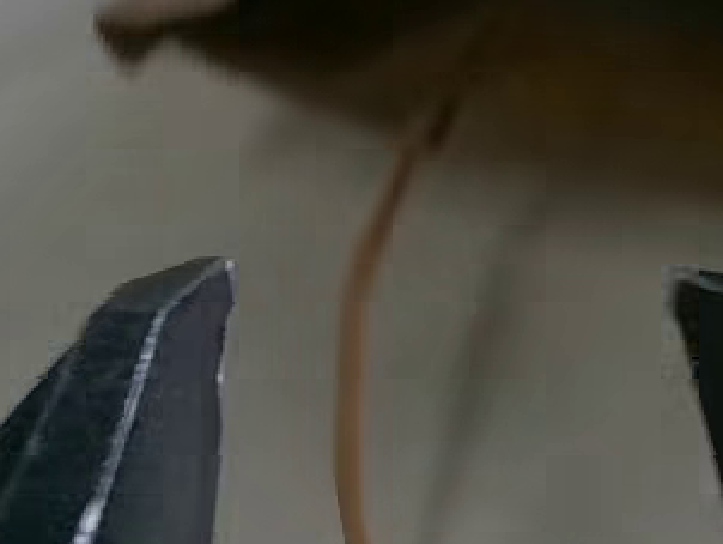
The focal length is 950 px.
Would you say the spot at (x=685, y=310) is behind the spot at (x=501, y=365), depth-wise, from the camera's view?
no
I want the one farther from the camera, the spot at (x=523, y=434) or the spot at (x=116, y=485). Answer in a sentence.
It's the spot at (x=523, y=434).
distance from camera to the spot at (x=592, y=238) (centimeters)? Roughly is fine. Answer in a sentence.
It's 16 cm away.
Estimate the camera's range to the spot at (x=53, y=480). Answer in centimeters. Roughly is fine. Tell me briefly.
Looks like 6 cm.
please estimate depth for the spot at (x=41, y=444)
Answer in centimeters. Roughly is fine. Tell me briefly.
Looks like 7 cm.
